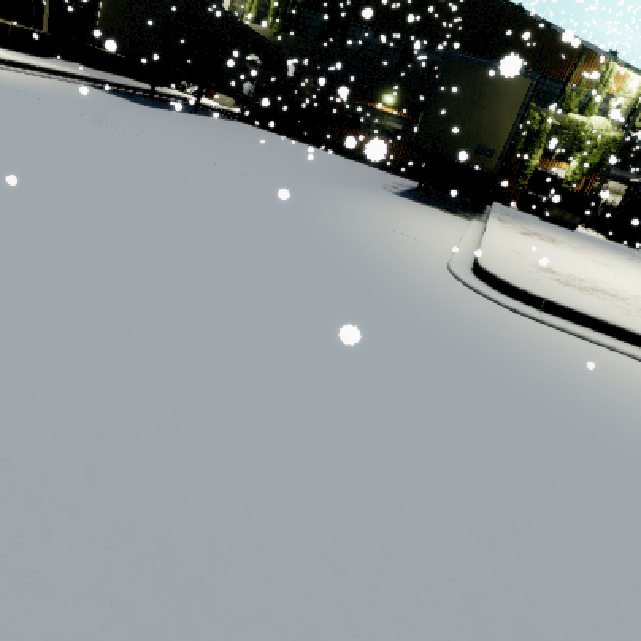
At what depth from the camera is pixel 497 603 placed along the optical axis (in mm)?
2331

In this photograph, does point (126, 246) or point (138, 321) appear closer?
point (138, 321)

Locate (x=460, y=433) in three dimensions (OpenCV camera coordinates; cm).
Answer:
(99, 80, 361)

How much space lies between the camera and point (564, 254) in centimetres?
1242

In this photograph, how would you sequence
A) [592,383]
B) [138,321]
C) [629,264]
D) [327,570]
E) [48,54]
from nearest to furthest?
[327,570] < [138,321] < [592,383] < [629,264] < [48,54]

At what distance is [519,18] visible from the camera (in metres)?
26.4

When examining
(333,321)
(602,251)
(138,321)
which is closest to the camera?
(138,321)

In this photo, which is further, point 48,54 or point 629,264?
point 48,54

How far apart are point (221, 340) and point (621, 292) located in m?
8.78

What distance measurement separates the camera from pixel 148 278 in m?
4.43

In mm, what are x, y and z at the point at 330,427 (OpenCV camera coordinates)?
(63, 667, 3185)

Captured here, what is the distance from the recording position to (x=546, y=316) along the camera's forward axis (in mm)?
7149

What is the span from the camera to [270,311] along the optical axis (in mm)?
4544

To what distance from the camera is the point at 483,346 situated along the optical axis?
214 inches

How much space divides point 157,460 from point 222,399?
0.69 m

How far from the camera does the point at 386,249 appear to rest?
829cm

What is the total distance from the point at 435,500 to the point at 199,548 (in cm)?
137

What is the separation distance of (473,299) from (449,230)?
5.54 m

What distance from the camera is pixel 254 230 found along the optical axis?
6.90 metres

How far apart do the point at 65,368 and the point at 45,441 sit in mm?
639

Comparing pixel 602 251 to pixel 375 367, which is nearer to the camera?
pixel 375 367

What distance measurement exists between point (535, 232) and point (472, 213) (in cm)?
272

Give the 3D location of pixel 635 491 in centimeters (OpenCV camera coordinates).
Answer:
(221, 120, 364)
